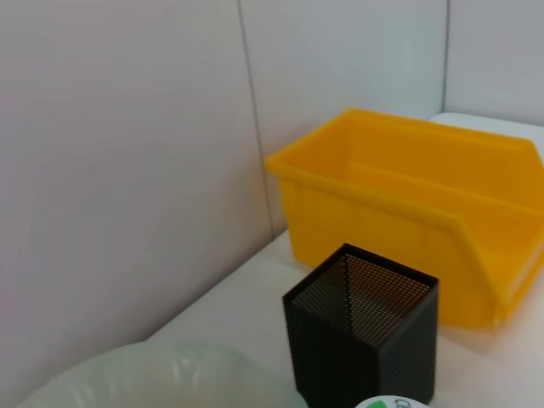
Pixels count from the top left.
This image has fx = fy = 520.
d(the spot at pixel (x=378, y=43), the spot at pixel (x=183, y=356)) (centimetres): 44.9
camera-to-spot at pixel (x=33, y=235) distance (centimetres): 36.9
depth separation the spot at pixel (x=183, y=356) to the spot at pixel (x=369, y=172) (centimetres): 17.8
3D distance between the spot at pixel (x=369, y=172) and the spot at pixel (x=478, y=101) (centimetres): 33.5
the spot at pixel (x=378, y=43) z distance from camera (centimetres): 63.7
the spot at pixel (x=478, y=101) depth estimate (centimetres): 78.6
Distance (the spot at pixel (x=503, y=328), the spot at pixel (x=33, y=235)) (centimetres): 36.9
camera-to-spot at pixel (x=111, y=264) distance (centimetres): 42.7
